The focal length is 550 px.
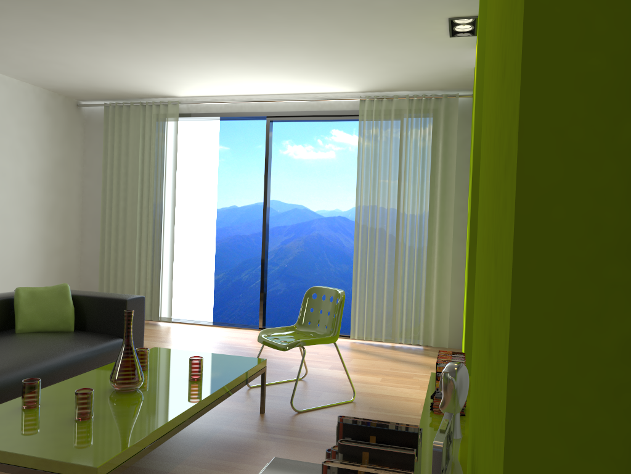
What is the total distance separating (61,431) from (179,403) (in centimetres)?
54

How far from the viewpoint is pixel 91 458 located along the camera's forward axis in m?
1.95

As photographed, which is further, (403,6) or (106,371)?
(403,6)

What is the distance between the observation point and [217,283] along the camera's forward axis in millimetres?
12193

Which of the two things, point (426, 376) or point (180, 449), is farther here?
point (426, 376)

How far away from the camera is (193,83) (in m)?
5.66

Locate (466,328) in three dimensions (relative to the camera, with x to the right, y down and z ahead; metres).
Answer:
(0.89, 0.54, 3.23)

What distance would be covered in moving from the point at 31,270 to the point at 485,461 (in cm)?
637

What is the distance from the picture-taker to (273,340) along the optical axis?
12.3ft

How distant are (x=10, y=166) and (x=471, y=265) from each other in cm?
491

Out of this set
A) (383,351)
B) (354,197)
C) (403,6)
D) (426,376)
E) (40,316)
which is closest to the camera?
(403,6)

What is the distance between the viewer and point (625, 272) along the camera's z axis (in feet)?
1.31

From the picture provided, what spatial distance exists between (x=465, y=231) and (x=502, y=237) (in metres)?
5.28

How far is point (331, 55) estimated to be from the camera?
179 inches

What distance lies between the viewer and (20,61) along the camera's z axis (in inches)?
201

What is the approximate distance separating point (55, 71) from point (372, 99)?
3.19 m

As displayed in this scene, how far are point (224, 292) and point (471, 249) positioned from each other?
9.58 metres

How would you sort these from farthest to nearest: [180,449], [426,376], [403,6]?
[426,376]
[403,6]
[180,449]

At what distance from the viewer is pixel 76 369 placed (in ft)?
11.3

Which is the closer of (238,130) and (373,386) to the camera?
(373,386)

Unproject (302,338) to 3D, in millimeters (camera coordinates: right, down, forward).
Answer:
(-90, 721, 3886)

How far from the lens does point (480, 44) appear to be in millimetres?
3195

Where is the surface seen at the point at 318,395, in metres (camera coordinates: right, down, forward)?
(0.02, 1.13, 3.90)
